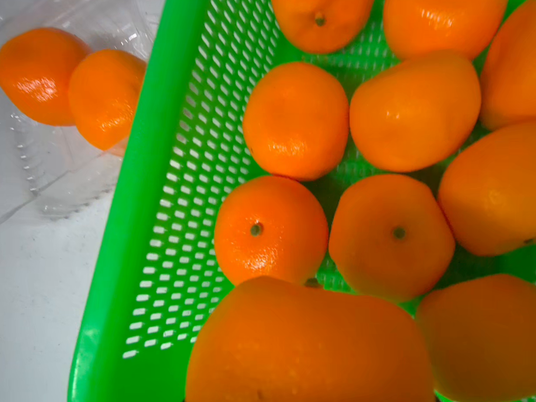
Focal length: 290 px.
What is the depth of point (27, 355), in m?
0.267
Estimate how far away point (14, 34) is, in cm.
32.1
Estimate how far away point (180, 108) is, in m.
0.167
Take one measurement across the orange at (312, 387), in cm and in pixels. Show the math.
True size: about 6.2 cm
Edge pixels: (185, 387), (432, 387)
Size in the image = 432 - 185 = 247 px
